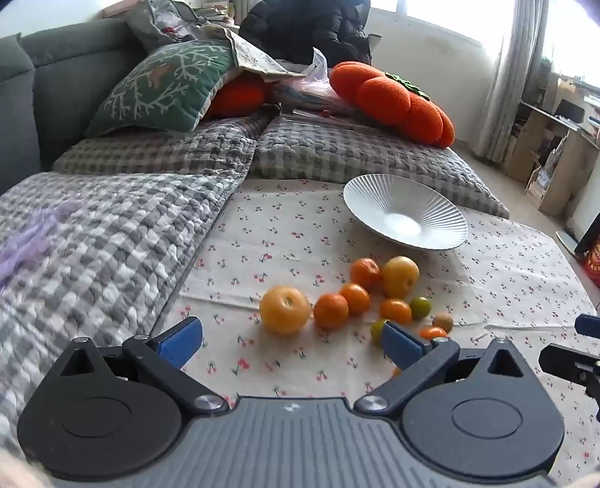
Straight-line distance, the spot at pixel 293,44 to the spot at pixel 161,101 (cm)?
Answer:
Approximately 87.0 cm.
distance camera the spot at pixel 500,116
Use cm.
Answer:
Approximately 164.4 cm.
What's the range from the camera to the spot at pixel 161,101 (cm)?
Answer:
Approximately 45.7 cm.
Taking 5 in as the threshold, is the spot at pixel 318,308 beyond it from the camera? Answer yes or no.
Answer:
Yes.
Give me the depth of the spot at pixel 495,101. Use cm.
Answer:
Approximately 157.5 cm.
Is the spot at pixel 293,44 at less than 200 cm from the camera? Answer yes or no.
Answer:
Yes.
